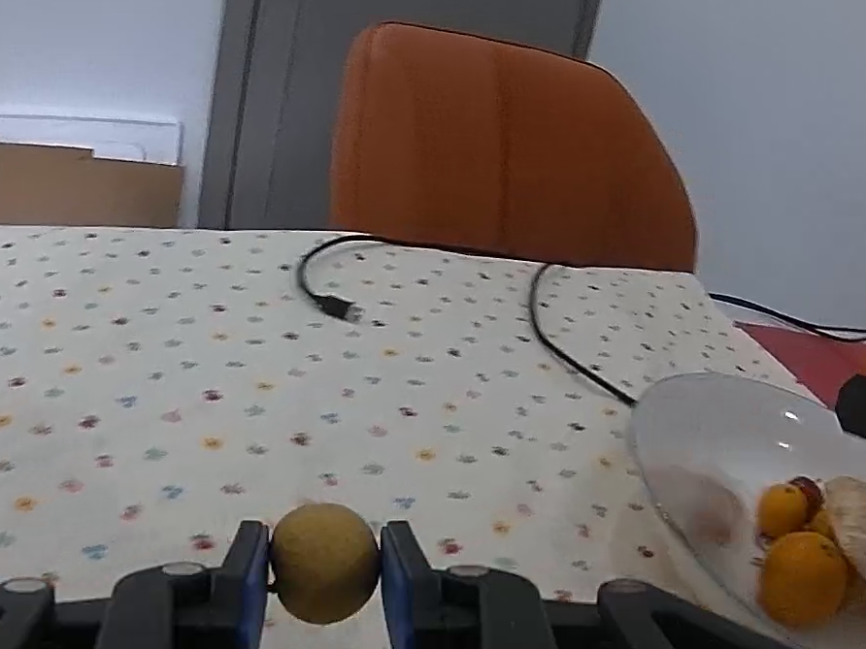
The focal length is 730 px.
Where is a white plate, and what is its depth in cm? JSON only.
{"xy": [705, 431], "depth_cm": 32.7}
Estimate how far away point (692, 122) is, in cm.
128.2
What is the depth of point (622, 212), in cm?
74.2
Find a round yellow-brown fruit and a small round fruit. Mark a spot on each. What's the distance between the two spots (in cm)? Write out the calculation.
Round yellow-brown fruit: at (322, 544), depth ≈ 13.7 cm
Small round fruit: at (802, 579), depth ≈ 23.1 cm
Offset in the image plane ≈ 19.2 cm
Depth offset = 23.1 − 13.7 = 9.4 cm
Distance = √(offset in the image plane² + depth offset²) = √(19.2² + 9.4²) = 21.4 cm
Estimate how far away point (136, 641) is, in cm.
8.0
